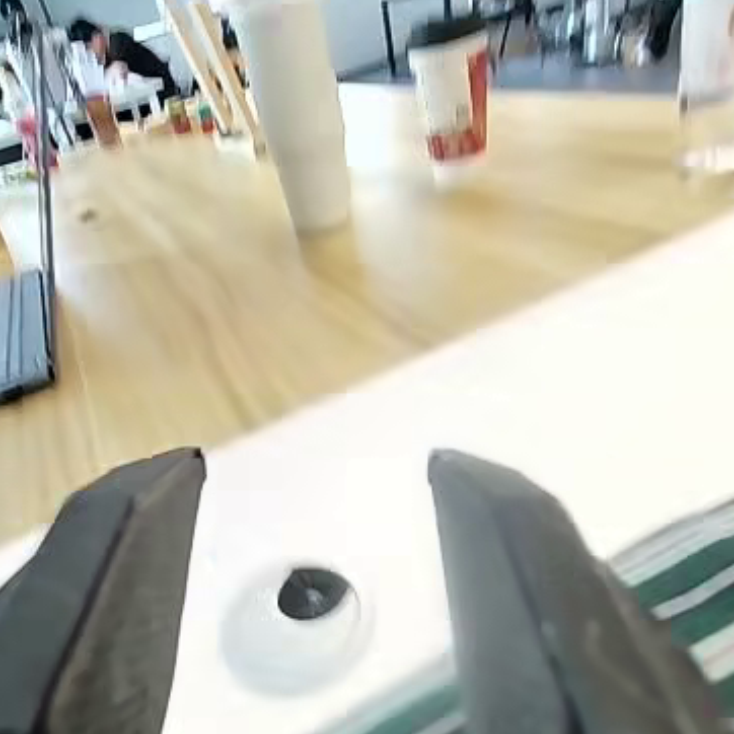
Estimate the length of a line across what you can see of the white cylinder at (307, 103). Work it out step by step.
Actual span ~ 6.8 cm
Edge pixels: (258, 116), (338, 95)
Span in pixels = sqrt((338 - 258)**2 + (116 - 95)**2) = 83 px
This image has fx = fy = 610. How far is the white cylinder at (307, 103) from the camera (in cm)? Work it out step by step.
Depth = focal length * actual span / span in pixels = 610 * 6.8 / 83 = 50.0 cm
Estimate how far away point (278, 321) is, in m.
0.43
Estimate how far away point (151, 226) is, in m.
0.70
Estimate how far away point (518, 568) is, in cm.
6.6
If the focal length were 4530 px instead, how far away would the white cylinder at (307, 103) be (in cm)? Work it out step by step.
Depth = focal length * actual span / span in pixels = 4530 * 6.8 / 83 = 371.1 cm
